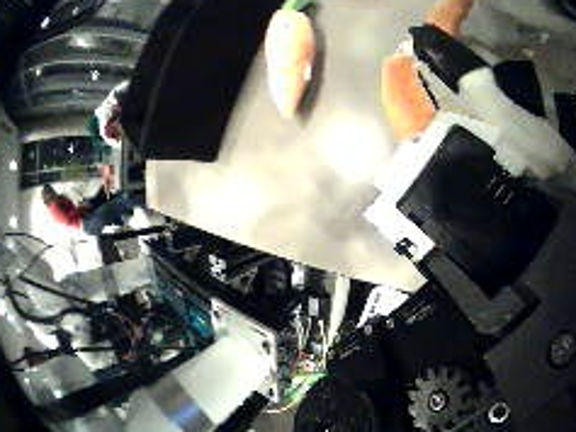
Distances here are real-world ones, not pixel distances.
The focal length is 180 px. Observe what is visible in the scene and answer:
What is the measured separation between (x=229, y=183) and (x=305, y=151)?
0.504 ft

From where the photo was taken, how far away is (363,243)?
19.7 cm

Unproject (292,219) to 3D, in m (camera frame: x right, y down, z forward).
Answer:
(0.006, 0.005, 0.248)

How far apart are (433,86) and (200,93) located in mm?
304

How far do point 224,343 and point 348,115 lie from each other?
35.7 cm

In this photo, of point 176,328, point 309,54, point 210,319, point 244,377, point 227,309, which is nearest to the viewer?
point 309,54

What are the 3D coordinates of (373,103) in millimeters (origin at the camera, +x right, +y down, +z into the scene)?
(91, -127, 169)

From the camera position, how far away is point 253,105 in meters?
0.266

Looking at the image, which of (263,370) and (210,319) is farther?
(210,319)

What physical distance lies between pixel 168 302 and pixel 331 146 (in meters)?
0.578

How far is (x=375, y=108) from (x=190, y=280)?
422 millimetres

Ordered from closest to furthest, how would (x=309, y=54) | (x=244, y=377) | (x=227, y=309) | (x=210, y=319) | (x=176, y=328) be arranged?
(x=309, y=54) < (x=244, y=377) < (x=227, y=309) < (x=210, y=319) < (x=176, y=328)

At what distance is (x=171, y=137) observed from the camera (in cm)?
23.6

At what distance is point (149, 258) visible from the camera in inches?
18.84

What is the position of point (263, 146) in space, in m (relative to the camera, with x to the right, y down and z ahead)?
(-0.037, -0.102, 0.263)

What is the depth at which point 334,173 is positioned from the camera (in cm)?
20.7

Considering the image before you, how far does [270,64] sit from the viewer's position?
183 mm

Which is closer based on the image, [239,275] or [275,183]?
[275,183]

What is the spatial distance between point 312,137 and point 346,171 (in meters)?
0.063

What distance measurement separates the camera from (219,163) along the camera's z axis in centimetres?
32.5

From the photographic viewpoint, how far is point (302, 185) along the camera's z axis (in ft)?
0.767

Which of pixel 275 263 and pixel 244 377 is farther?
pixel 275 263

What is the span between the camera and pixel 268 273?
74.0cm
